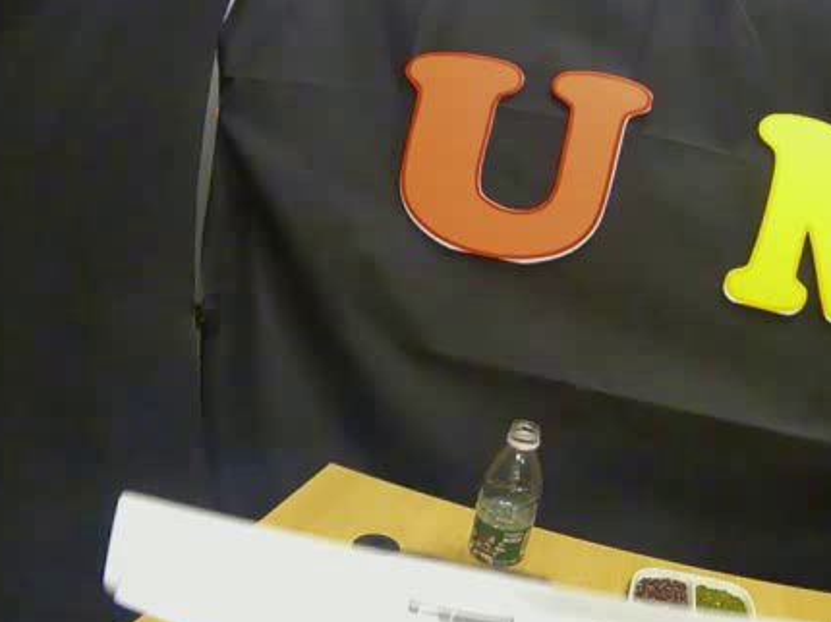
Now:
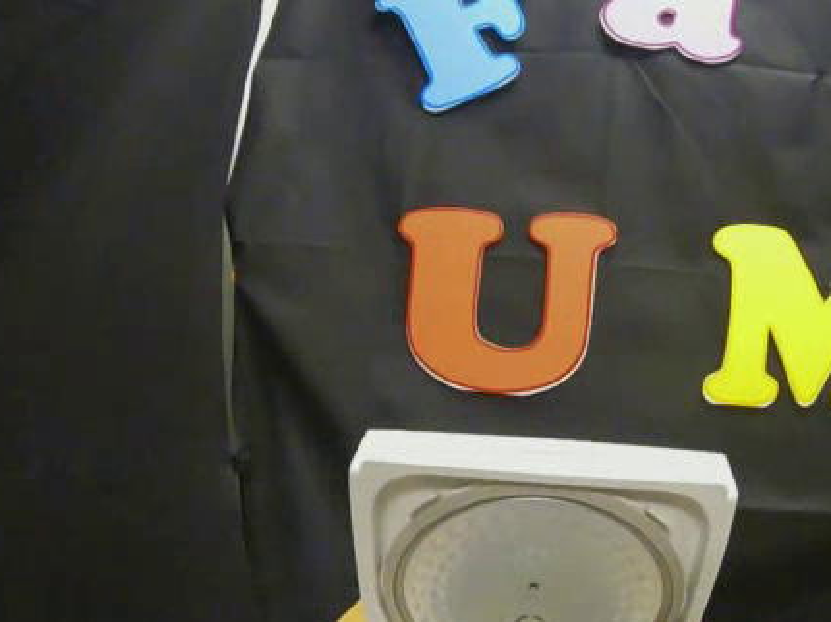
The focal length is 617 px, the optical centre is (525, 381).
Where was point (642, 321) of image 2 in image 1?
[667, 201]
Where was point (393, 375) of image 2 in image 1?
[379, 227]
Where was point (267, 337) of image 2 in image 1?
[246, 176]
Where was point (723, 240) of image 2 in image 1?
[771, 127]
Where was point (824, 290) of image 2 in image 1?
out of view
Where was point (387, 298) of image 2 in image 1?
[384, 144]
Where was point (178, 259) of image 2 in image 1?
[158, 96]
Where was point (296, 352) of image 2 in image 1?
[276, 202]
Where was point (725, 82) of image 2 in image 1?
out of view
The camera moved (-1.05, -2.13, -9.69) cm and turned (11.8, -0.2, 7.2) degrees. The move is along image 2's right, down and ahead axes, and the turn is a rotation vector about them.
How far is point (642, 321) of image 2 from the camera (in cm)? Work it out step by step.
Same point in image 1: (667, 201)
Lens distortion: too large to triangulate
Estimated depth: about 86.5 cm
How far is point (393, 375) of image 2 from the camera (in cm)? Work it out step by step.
Same point in image 1: (379, 227)
Lens distortion: too large to triangulate
Estimated depth: about 91.2 cm
